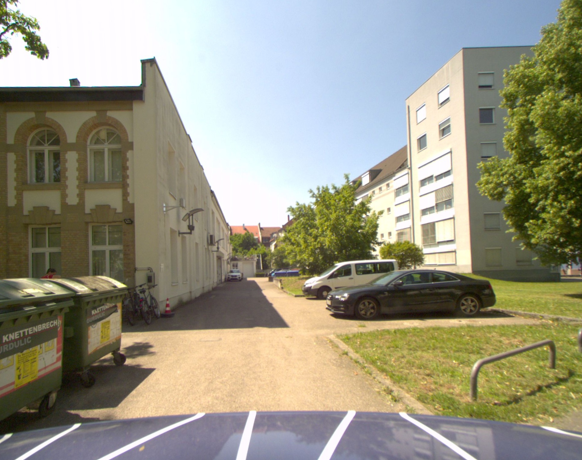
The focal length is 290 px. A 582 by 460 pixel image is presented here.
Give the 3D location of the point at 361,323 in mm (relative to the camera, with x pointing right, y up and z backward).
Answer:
(1839, -2531, -7963)

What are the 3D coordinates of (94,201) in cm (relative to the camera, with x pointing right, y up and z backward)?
(-676, 99, -938)

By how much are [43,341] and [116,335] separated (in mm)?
1659

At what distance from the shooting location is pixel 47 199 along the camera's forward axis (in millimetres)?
9151

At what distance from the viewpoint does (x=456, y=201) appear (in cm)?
2913

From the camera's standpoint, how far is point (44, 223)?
8949 mm

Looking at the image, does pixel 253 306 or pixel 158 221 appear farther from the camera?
pixel 253 306

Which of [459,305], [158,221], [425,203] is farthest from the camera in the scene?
[425,203]

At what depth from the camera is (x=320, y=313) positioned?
1052 centimetres

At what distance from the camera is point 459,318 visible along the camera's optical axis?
8.32m

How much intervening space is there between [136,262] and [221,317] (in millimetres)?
3444

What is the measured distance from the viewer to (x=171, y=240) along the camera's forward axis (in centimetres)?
1205

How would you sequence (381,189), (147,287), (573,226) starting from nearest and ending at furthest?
(147,287), (573,226), (381,189)

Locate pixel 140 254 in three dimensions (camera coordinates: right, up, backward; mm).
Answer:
(-5096, -795, -9226)

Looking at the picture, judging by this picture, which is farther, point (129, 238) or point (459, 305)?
point (129, 238)

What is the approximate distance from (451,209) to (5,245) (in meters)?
32.1

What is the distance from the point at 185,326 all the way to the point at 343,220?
1910 centimetres

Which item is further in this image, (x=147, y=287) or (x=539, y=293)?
(x=539, y=293)

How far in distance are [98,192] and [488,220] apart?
29.8 metres

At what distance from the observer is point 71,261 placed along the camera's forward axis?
8.96 meters

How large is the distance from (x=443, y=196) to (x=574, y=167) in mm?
20507

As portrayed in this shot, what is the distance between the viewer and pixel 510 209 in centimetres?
1493

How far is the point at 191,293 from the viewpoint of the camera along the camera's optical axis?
14.4 meters
